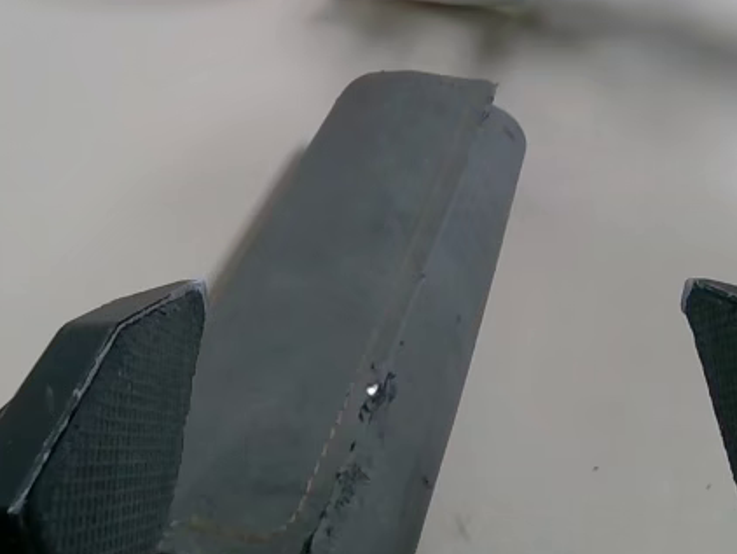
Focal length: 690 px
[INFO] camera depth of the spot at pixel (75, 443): 65 mm
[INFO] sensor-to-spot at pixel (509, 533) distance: 155 mm
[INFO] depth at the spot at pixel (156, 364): 84 mm
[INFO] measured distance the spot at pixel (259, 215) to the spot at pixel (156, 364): 144 mm
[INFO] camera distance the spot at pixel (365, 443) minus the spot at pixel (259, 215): -90 mm
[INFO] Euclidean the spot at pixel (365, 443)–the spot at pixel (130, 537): 64 mm
